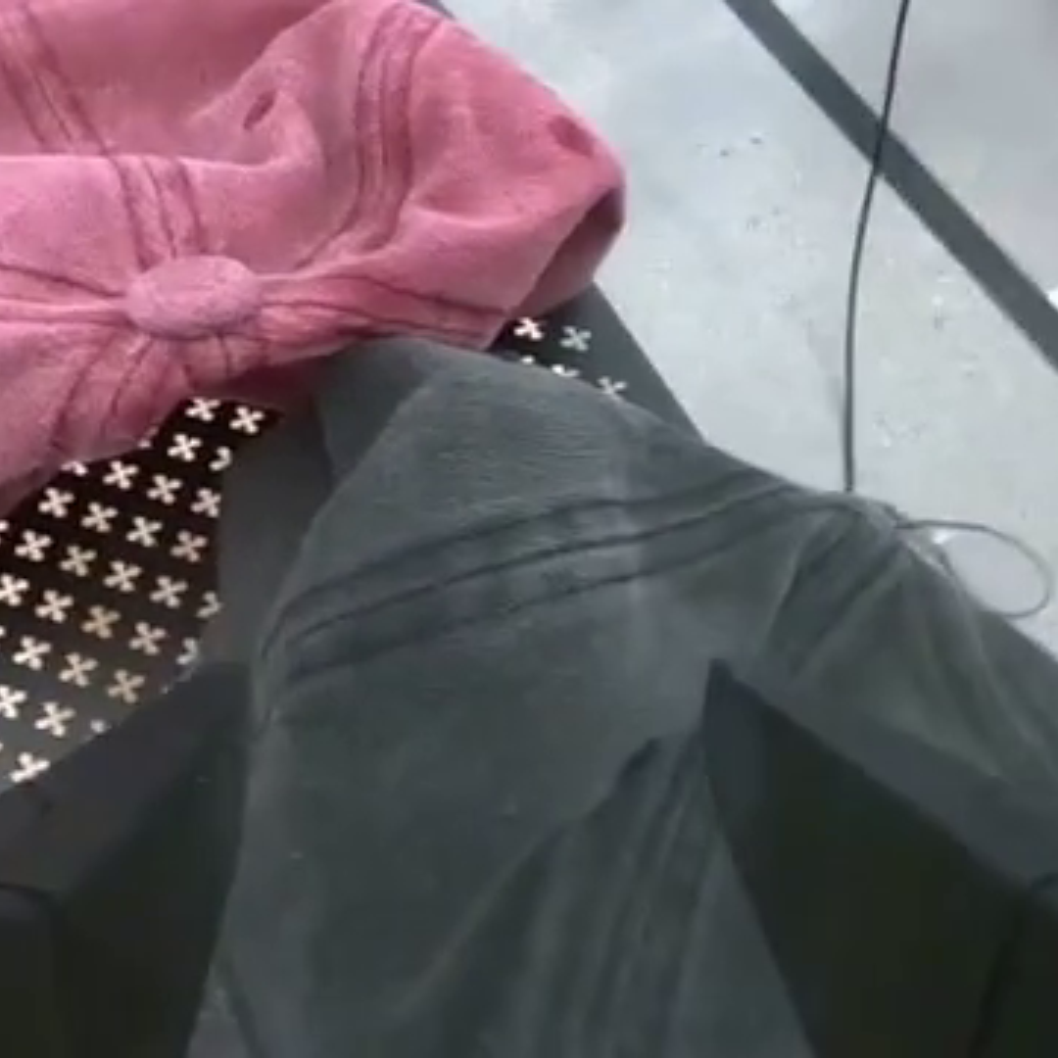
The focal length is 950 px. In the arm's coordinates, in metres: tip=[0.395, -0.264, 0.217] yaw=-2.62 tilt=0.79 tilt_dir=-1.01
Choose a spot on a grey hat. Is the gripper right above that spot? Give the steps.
Grey hat: at (580, 648)
Spot straight below the gripper: (475, 748)
Gap right in the image: about 0.015 m
Gap up in the image: about 0.013 m
Image right, in the arm's axes = (cos(yaw), sin(yaw)) = (cos(-2.62), sin(-2.62)) = (-0.867, -0.498)
Image up, in the arm's axes = (-sin(yaw), cos(yaw)) = (0.498, -0.867)
Move = gap right * image right + gap up * image up = 0.015 * (-0.867, -0.498) + 0.013 * (0.498, -0.867) = (-0.007, -0.019) m
Target = tip + move = (0.395, -0.264) + (-0.007, -0.019) = (0.388, -0.283) m
Distance to move = sqrt((-0.007)^2 + (-0.019)^2) = 0.02025 m
Lined up (within 0.02 m)? 0.02025 >= 0.02, so no
